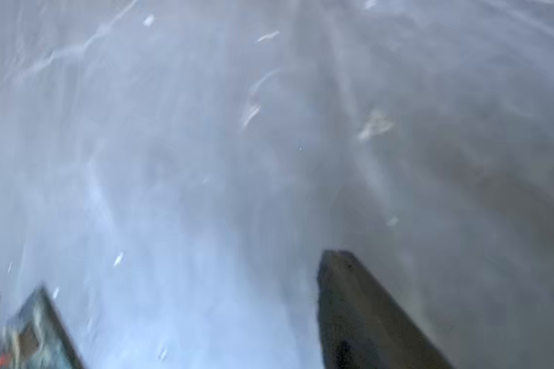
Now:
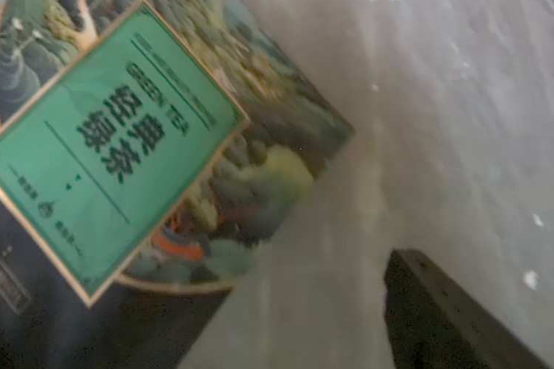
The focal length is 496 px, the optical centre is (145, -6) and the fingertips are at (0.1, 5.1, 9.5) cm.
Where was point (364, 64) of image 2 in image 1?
[375, 204]
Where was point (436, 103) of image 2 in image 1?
[464, 214]
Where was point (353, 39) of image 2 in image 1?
[358, 184]
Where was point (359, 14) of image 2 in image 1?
[357, 159]
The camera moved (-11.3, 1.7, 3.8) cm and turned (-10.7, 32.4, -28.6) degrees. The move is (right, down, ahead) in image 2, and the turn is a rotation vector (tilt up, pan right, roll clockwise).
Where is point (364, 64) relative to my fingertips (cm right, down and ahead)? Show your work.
Match in image 1: (375, 204)
Lens distortion: small
Corrected for the turn = (375, 204) rotated by (10.7, -32.4, 28.6) degrees = (-8, 106)
Parallax in x = -8 − 364 = -372 px
Pixels from centre = -8 − 145 = -153 px
Depth = (focal length × move right − pixels from centre × move ahead) / parallax = (496 × (-11.3) − (-153) × 3.8) / (-372) = (-5604.8 − (-581.4)) / (-372) = -5023.4 / (-372) = 13.5 cm
Right of the camera = (x − centre x) × depth / focal length = (364 − 145) × 13.5 / 496 = 6.0 cm
Down from the camera = (y − centre y) × depth / focal length = (64 − (-6)) × 13.5 / 496 = 1.9 cm
From the fingertips = (right, down, depth) − fingertips = (6.0, 1.9, 13.5) − (0.1, 5.1, 9.5) = (5.9, -3.2, 4.0) cm
Between the fingers? no
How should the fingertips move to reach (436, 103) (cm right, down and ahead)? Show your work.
Match in image 1: (464, 214)
Lens distortion: small
Corrected for the turn = (464, 214) rotated by (10.7, -32.4, 28.6) degrees = (55, 133)
Parallax in x = 55 − 436 = -381 px
Pixels from centre = 55 − 145 = -90 px
Depth = (focal length × move right − pixels from centre × move ahead) / parallax = (496 × (-11.3) − (-90) × 3.8) / (-381) = (-5604.8 − (-342)) / (-381) = -5262.8 / (-381) = 13.8 cm
Right of the camera ≈ 8.1 cm
Down from the camera ≈ 2.8 cm
From the fingertips = (right, down, depth) − fingertips = (8.1, 2.8, 13.8) − (0.1, 5.1, 9.5) = (8.0, -2.3, 4.3) cm
Between the fingers? no
